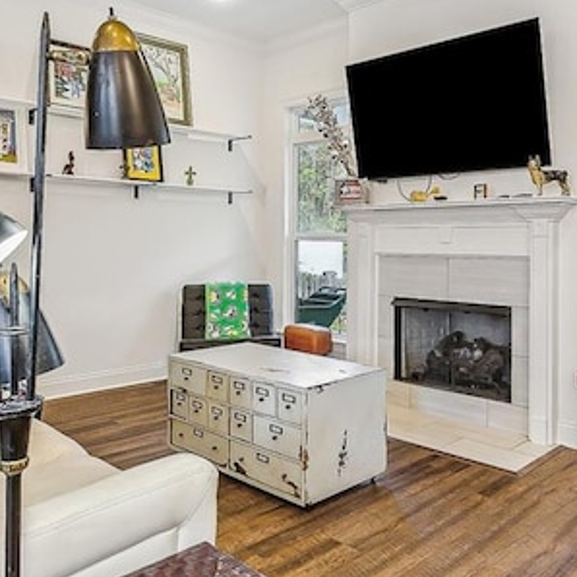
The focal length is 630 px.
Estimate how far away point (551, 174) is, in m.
3.56
